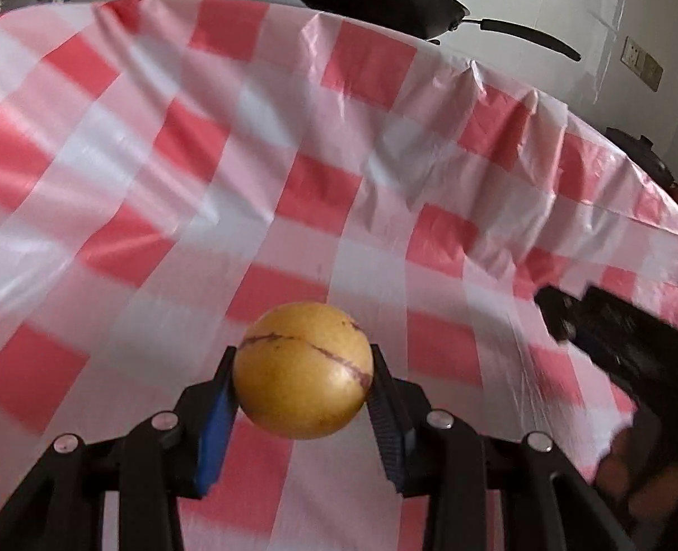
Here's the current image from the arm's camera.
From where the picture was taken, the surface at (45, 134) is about 5.4in away.
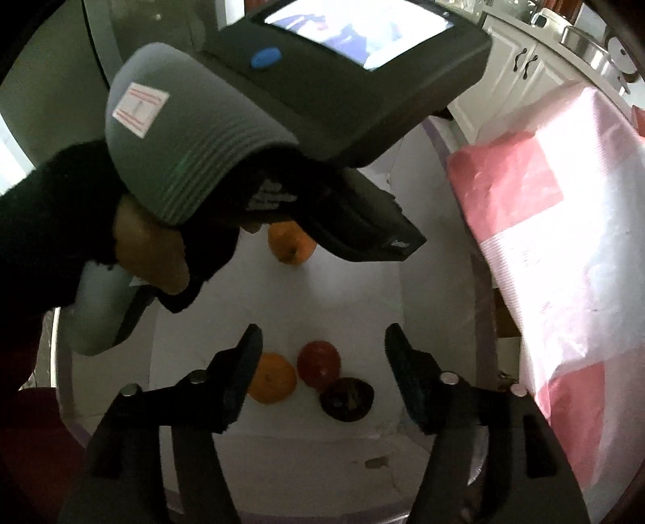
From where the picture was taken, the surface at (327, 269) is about 9.4in away.
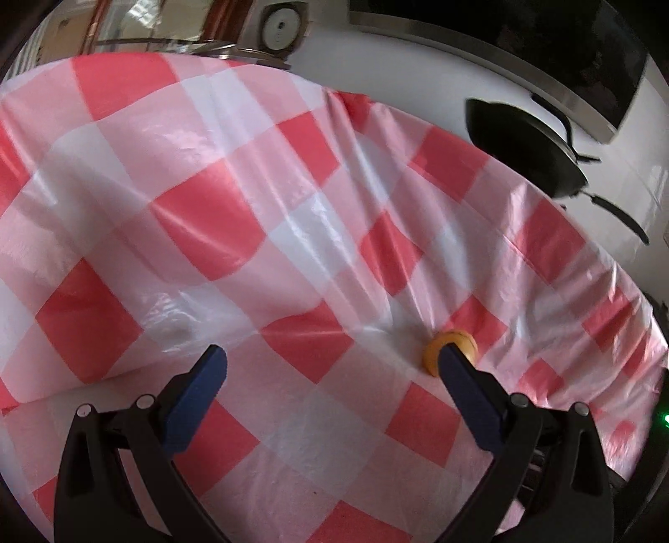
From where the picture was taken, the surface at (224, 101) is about 4.7in away.
